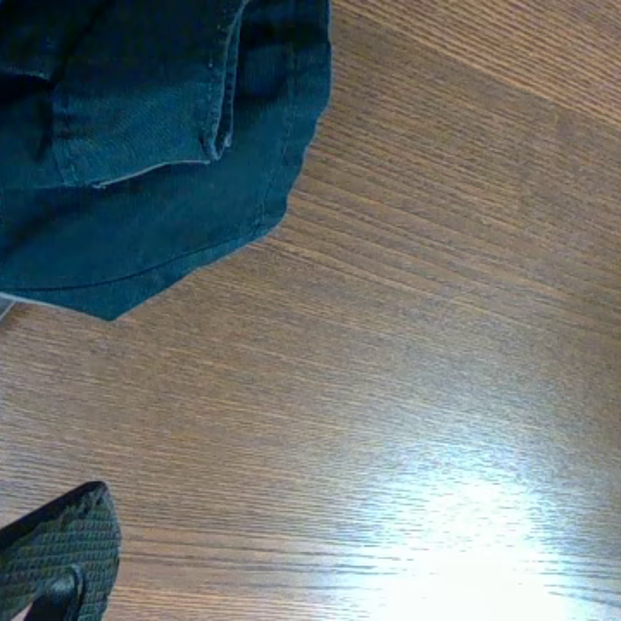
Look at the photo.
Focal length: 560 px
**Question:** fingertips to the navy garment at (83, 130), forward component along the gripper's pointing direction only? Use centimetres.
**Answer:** 5.9 cm

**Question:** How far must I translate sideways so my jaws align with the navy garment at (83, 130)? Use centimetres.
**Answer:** 6.9 cm to the left

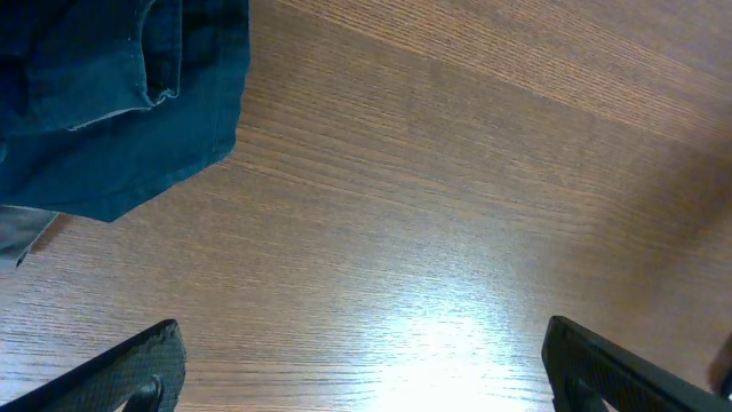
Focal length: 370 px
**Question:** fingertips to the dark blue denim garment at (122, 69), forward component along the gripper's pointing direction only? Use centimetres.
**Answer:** 5.3 cm

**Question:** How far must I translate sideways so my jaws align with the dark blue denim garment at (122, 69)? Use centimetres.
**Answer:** 7.7 cm to the left

